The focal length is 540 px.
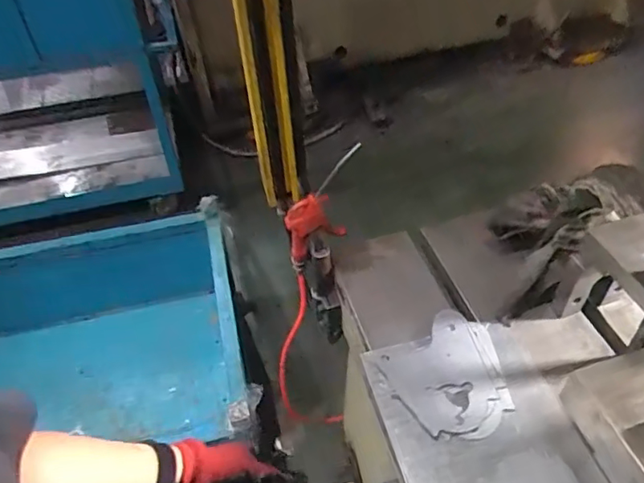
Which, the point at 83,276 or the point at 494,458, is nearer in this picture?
the point at 494,458

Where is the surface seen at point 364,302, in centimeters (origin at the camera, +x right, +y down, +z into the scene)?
(5.8, 8.4, 74.1)

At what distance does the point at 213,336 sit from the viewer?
5.668 feet

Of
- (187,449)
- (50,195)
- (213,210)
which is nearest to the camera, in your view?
(187,449)

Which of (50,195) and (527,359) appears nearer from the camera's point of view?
(527,359)

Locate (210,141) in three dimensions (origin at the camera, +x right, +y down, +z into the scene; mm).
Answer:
(-565, -510, 2736)

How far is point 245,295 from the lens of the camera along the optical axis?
1879 millimetres

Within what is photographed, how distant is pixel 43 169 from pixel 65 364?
41.20 inches

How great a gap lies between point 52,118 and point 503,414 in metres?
2.514

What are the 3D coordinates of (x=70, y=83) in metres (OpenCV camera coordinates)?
(-1.200, -0.755, 2.578)

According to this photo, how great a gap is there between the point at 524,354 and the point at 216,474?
389 millimetres

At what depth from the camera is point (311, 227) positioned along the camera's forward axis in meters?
0.797

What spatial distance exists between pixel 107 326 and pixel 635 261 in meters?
1.556

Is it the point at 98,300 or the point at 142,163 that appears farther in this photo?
the point at 142,163

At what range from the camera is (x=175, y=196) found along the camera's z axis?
219.4cm

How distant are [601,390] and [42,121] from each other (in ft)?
8.652

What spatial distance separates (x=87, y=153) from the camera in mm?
2417

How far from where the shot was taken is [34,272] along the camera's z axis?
1664 mm

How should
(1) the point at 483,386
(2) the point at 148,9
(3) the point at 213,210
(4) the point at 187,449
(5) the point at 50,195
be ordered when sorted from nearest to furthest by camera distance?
(4) the point at 187,449, (1) the point at 483,386, (3) the point at 213,210, (5) the point at 50,195, (2) the point at 148,9

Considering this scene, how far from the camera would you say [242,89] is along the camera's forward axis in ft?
9.206

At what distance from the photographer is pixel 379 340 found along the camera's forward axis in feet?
2.281

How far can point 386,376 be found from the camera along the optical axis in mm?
656

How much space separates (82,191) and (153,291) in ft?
2.551
